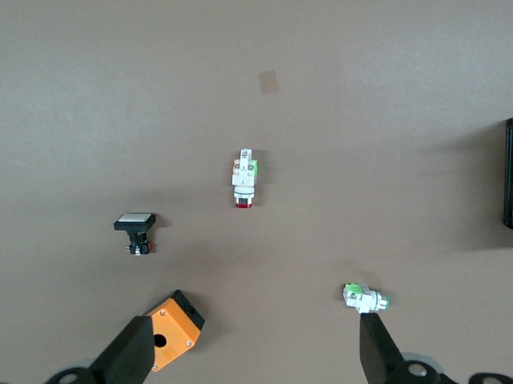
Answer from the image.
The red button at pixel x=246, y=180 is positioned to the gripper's left.
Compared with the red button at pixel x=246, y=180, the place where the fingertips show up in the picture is lower.
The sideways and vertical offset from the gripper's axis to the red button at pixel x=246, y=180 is 0.038 meters left and 0.048 meters up.
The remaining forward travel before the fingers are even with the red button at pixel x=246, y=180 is 0.321 meters.
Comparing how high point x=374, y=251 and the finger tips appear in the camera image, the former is higher.
